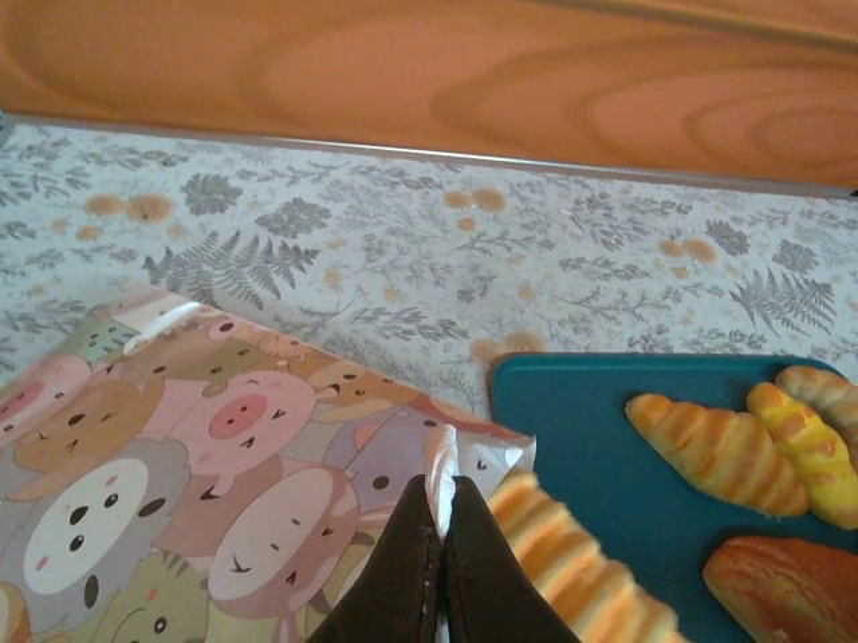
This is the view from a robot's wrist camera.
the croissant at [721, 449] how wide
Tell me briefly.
A grasp on the croissant at [721, 449] requires a jaw opening of about 6.9 cm.
